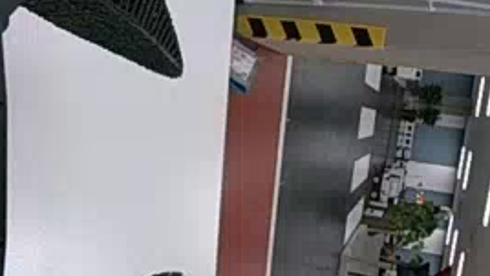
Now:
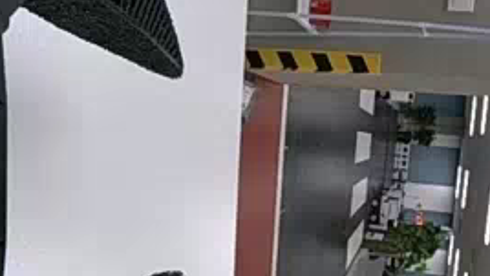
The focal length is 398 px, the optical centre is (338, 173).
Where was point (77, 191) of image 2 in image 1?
[50, 141]
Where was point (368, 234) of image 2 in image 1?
[368, 211]
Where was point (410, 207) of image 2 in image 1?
[411, 185]
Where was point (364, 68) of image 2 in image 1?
[368, 41]
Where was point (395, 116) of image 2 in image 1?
[402, 93]
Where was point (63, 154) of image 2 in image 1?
[34, 103]
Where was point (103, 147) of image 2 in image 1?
[78, 99]
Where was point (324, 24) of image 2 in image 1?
out of view
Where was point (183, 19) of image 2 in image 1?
out of view
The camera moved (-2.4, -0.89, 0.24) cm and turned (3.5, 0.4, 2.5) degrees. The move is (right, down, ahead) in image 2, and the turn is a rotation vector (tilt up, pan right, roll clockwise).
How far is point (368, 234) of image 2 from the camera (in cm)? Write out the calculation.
In image 1: (368, 211)
Lens distortion: small
Without the rotation = (368, 211) rotated by (-3.5, -0.4, -2.5) degrees = (368, 234)
Shift in x = 368 - 368 = 0 px, too small to triangulate
Depth ≈ 907.7 cm
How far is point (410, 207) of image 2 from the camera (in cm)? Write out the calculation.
In image 1: (411, 185)
Lens distortion: small
Without the rotation = (411, 185) rotated by (-3.5, -0.4, -2.5) degrees = (409, 206)
Shift in x = 409 - 410 = -1 px, too small to triangulate
Depth ≈ 1206.7 cm
